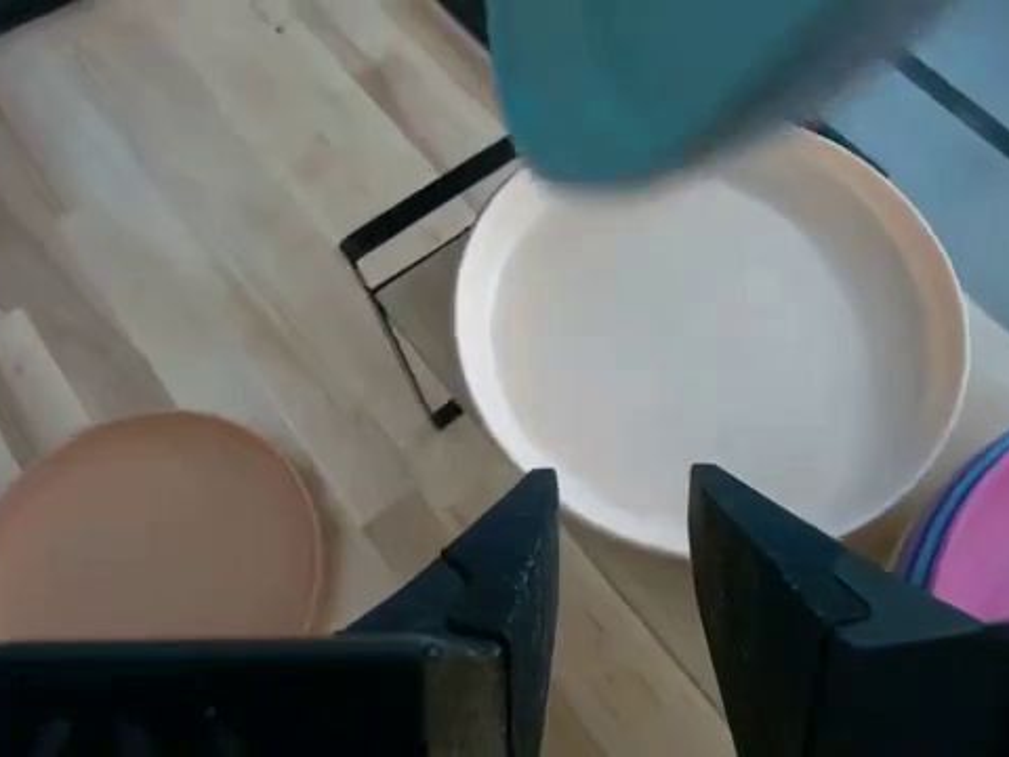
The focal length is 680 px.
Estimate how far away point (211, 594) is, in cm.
37.1
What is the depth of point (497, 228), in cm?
27.3
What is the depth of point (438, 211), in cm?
25.4
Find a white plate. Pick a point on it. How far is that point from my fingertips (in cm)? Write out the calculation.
Where the fingertips would meet: pixel (626, 496), depth ≈ 10.9 cm
White plate: pixel (709, 318), depth ≈ 28.1 cm
Ahead = object depth - fingertip depth = 28.1 - 10.9 = 17.2 cm
Right of the fingertips ≈ 5.1 cm
Down from the fingertips ≈ -4.4 cm
Straight-line distance = sqrt(ahead^2 + right^2 + down^2) = sqrt(17.2^2 + 5.1^2 + (-4.4)^2) = 18.5 cm
